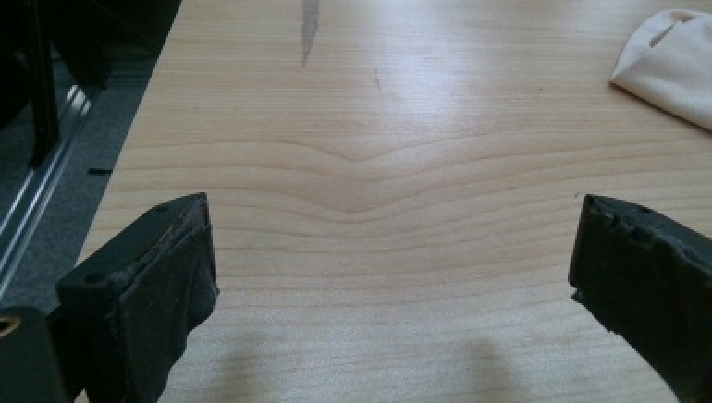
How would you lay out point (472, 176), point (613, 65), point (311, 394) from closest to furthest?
point (311, 394) < point (472, 176) < point (613, 65)

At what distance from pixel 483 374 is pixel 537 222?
57mm

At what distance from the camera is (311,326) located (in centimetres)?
10.8

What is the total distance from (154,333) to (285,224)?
6.3cm

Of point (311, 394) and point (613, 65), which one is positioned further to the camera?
point (613, 65)

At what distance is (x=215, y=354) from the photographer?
0.334 ft

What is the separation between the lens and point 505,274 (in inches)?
4.80

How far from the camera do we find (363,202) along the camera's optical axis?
136 mm

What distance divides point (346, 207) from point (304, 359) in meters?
0.051

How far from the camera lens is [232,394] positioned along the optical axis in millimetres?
96

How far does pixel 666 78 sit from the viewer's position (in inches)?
7.29

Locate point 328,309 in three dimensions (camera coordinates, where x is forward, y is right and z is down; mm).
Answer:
(112, -8, 30)

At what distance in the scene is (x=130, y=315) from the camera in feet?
0.201

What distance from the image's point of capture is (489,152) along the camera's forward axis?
0.515 ft

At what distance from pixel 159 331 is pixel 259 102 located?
0.117 m

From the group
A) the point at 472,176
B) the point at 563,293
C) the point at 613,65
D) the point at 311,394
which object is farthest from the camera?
the point at 613,65

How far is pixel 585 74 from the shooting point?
19.8 centimetres

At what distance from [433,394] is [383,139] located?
0.093 metres

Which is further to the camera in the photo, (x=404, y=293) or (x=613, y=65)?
(x=613, y=65)

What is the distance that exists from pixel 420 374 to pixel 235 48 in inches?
6.57

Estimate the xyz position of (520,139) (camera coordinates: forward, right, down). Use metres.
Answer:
(0.164, 0.067, -0.025)

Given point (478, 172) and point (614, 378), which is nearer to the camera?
point (614, 378)

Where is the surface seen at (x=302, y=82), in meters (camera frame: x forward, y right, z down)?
(0.179, -0.024, -0.053)
